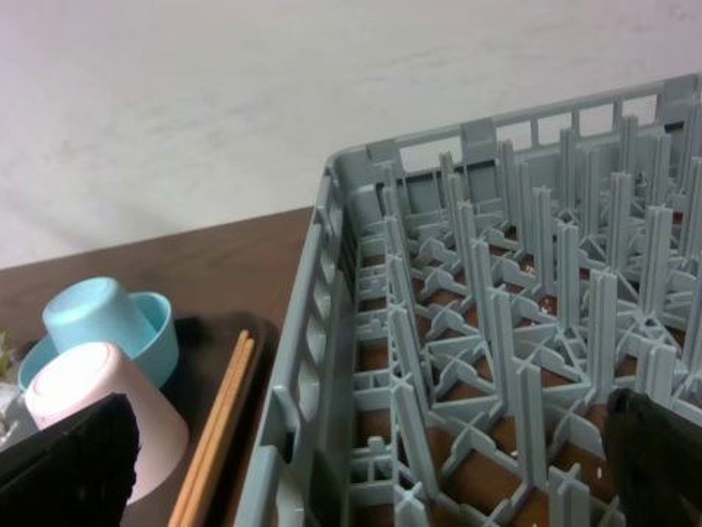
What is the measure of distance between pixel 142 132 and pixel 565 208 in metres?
0.494

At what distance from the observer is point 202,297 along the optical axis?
1.633 ft

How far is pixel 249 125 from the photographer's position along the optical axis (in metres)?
0.575

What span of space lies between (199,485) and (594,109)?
1.554 ft

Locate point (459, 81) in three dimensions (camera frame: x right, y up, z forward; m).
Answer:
(0.124, 0.206, 0.533)

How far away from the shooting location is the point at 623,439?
0.280 ft

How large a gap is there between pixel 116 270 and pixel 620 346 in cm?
56.6

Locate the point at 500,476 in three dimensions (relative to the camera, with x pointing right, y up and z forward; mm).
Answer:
(81, -115, 254)

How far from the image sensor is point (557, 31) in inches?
19.71

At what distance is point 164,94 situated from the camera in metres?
0.565

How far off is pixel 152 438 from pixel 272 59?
0.417 metres

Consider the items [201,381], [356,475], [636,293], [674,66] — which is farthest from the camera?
[674,66]

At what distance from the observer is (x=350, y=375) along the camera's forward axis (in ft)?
1.045

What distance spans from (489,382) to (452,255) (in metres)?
0.150

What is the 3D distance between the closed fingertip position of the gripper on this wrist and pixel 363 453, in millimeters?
193

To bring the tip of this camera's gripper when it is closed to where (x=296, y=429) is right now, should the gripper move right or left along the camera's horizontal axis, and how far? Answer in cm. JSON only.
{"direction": "left", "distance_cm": 2.5}

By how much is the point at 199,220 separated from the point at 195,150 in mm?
97

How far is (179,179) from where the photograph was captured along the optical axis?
0.617 meters

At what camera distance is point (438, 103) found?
54.6cm

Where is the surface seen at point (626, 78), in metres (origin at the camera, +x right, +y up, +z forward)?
(0.308, 0.207, 0.519)

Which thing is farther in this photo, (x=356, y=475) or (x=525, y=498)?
(x=356, y=475)

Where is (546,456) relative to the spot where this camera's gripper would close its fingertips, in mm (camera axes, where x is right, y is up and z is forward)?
(98, -64, 145)

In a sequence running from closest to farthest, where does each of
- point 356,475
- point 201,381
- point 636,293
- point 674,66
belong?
point 356,475 < point 636,293 < point 201,381 < point 674,66

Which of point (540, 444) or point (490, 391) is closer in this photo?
point (540, 444)

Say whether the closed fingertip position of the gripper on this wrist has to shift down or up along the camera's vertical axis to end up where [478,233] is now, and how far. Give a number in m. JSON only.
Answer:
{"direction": "up", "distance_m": 0.064}

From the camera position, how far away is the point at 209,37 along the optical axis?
0.530 meters

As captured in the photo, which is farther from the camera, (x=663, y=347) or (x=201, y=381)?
(x=201, y=381)
